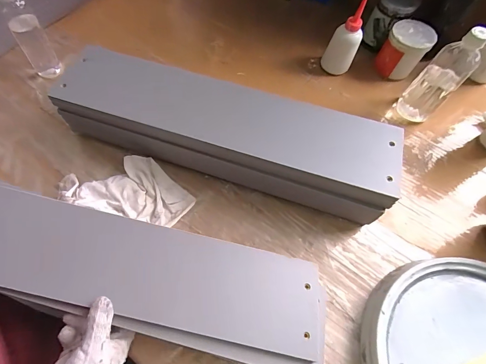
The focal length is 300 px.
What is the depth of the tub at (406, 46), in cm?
63.3
